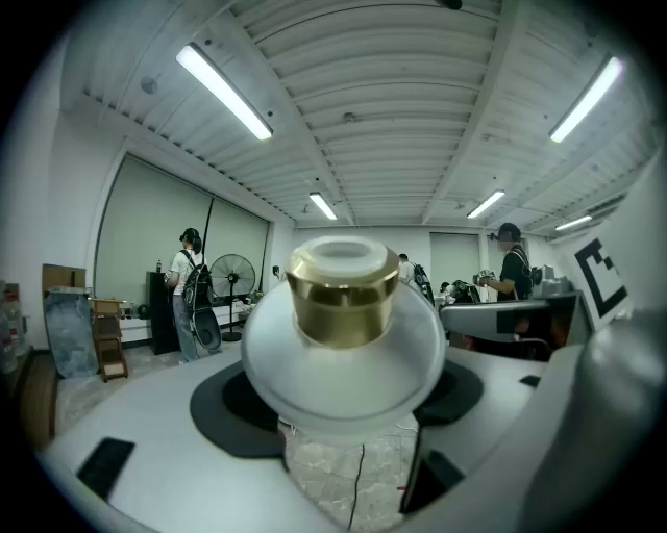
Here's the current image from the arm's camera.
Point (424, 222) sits 3.68 metres from the camera.
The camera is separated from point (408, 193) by 2.81 metres.
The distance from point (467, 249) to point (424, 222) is 1.60 metres.
